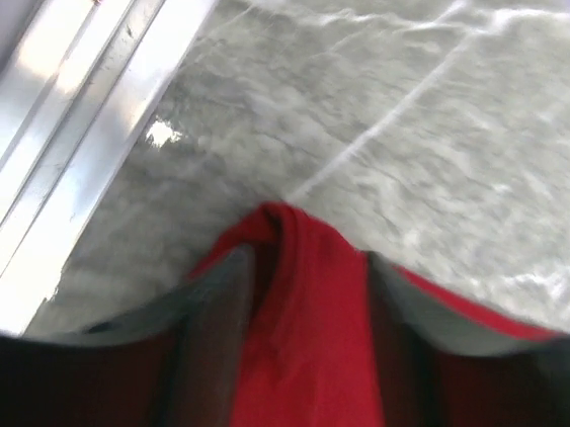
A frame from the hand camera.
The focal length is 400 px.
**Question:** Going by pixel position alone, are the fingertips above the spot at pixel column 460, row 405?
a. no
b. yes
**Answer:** b

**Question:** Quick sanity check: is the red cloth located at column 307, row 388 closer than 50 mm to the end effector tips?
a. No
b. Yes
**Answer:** a

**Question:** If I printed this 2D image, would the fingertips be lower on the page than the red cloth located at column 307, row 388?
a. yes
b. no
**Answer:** b

